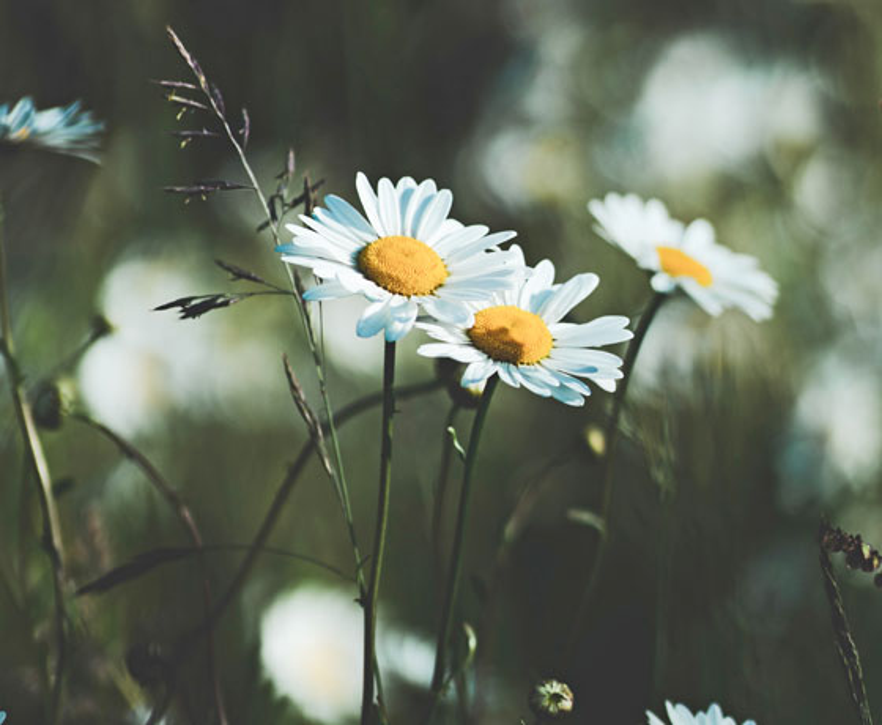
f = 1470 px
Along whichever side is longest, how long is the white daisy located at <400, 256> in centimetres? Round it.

5 cm

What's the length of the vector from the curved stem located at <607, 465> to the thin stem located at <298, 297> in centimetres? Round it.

10 cm

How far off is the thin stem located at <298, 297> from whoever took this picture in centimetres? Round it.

28 cm

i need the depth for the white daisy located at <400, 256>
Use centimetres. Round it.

28 cm

